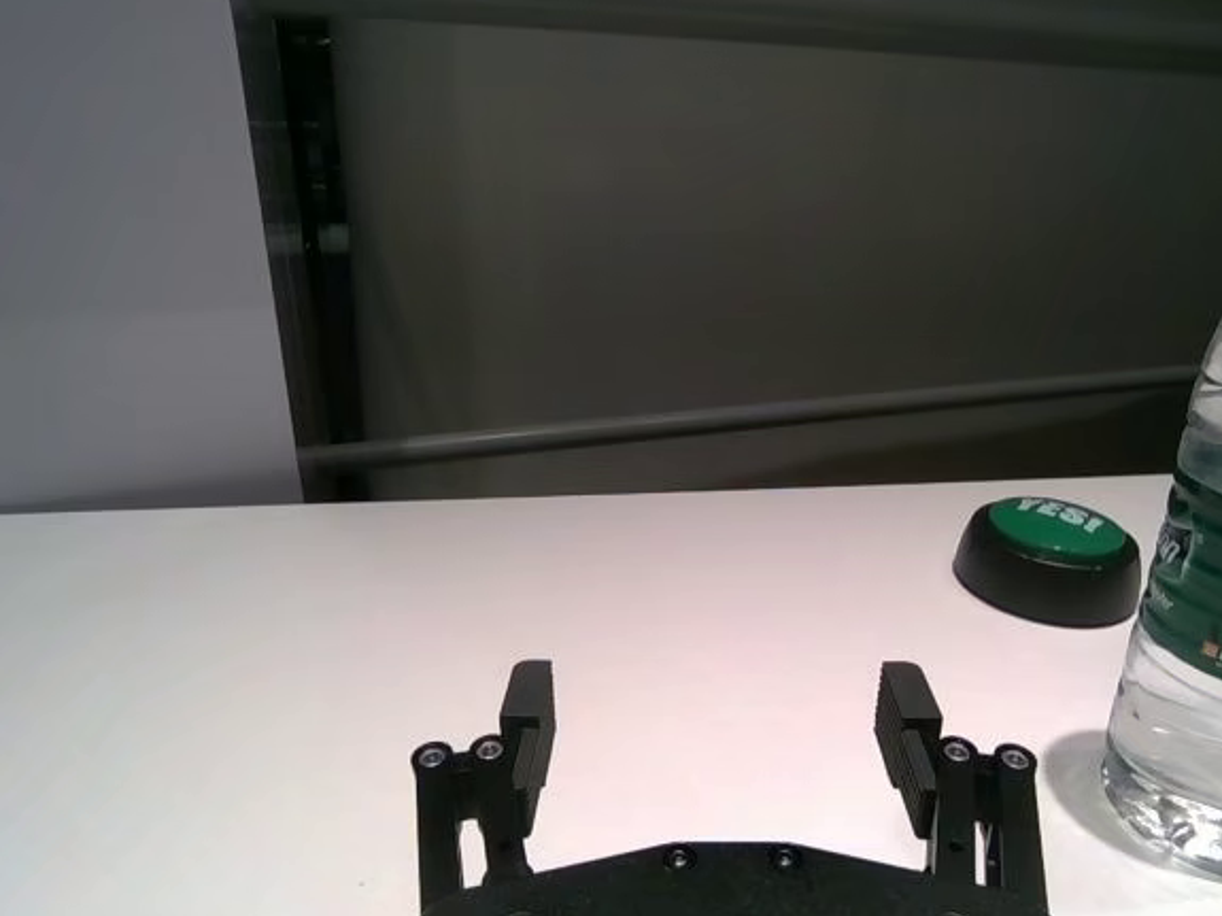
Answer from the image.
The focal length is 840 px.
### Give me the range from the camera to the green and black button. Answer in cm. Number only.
38

